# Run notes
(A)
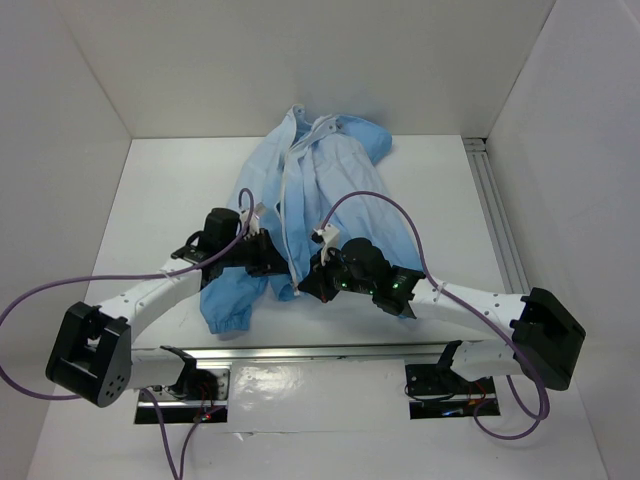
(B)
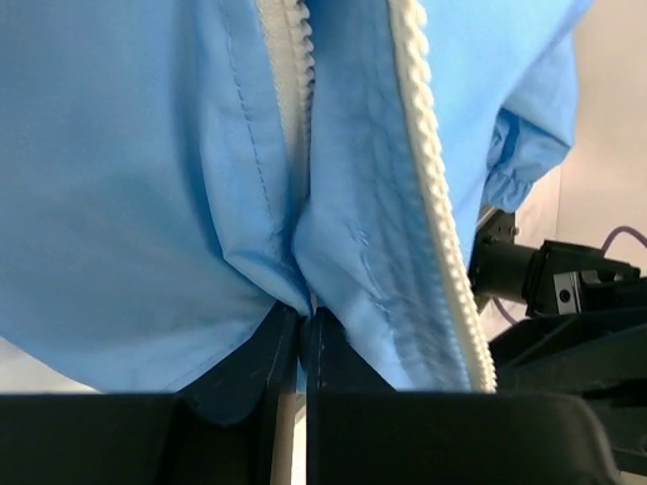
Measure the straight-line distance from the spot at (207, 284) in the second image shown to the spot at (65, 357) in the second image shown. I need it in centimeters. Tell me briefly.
Just about 7.9 centimetres.
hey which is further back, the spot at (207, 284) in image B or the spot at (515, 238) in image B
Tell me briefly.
The spot at (515, 238) in image B, I'd say.
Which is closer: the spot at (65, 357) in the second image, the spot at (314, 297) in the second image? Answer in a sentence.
The closer one is the spot at (314, 297) in the second image.
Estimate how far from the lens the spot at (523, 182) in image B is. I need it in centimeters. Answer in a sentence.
I'd estimate 36.6 centimetres.
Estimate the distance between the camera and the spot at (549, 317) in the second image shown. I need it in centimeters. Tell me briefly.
Maybe 20.3 centimetres.
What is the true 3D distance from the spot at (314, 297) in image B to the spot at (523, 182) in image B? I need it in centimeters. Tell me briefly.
Straight line: 28.7 centimetres.
